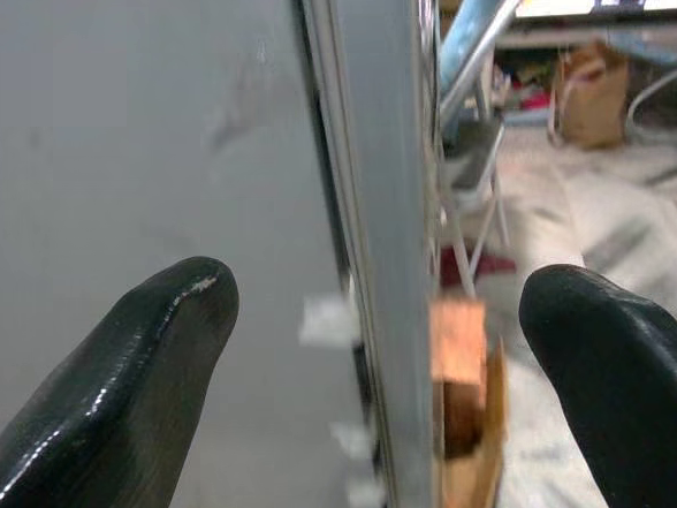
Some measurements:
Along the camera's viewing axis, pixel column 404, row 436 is 31 cm out.
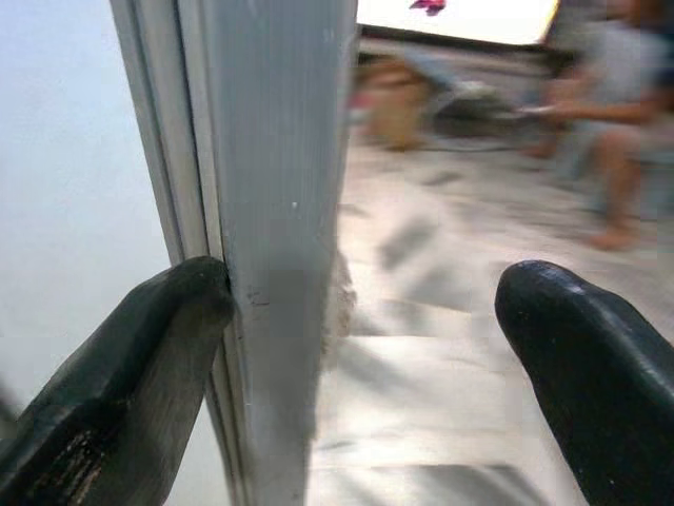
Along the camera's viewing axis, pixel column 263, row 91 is 7 cm out.
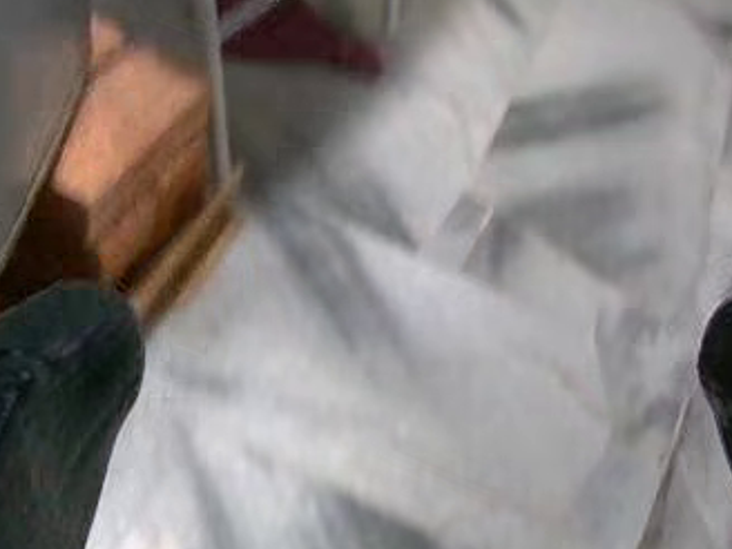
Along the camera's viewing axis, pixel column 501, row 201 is 116 cm out.
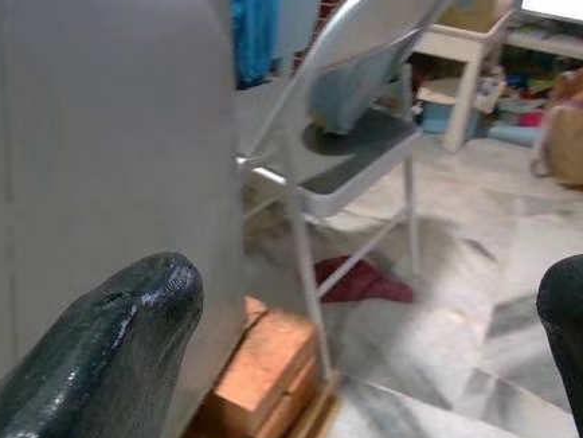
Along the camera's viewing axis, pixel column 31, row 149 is 40 cm out.
